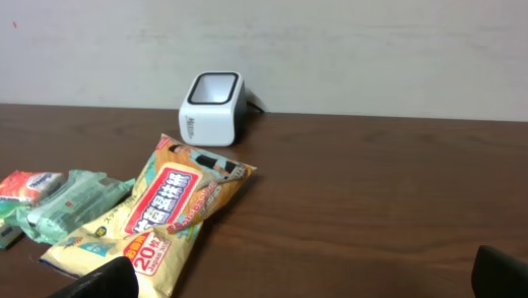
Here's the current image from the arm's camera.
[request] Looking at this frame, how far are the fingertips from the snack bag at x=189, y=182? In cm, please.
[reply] Approx. 27.2 cm
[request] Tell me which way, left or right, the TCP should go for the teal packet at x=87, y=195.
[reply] Left
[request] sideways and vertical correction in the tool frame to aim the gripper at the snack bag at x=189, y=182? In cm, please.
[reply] Left by 11.4 cm, down by 9.0 cm
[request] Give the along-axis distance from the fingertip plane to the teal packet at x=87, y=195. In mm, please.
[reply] Approx. 243 mm
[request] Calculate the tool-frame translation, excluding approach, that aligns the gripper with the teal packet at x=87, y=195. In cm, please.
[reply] Left by 23.6 cm, down by 11.4 cm
